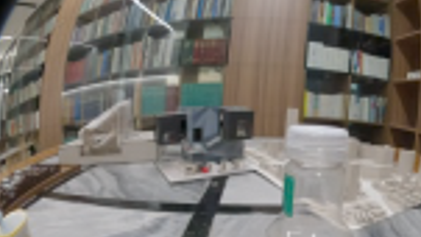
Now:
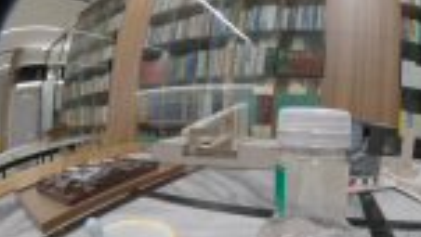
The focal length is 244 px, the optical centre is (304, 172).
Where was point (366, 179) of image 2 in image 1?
[225, 164]
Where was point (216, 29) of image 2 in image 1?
[131, 24]
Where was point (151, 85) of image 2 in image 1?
[74, 85]
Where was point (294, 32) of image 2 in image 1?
[201, 20]
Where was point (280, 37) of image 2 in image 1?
[188, 27]
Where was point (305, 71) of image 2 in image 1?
[210, 59]
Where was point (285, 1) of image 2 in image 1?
out of view
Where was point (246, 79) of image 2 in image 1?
[155, 72]
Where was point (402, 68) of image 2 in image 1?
[308, 49]
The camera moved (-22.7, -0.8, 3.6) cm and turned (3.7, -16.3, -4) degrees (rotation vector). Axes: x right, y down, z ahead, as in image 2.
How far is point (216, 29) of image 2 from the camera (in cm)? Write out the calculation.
In image 1: (131, 24)
Lens distortion: too large to triangulate
Estimated depth ≈ 217.2 cm
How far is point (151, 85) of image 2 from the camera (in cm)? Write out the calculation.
In image 1: (74, 85)
Lens distortion: too large to triangulate
Estimated depth ≈ 236.5 cm
